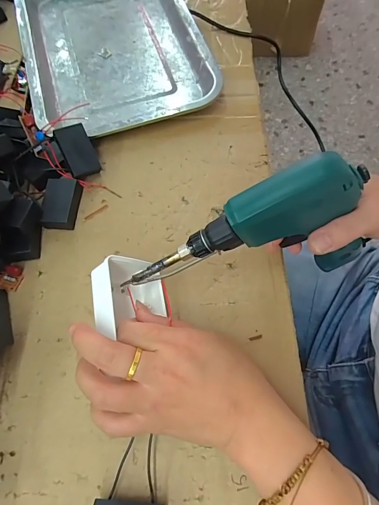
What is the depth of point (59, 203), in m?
0.30
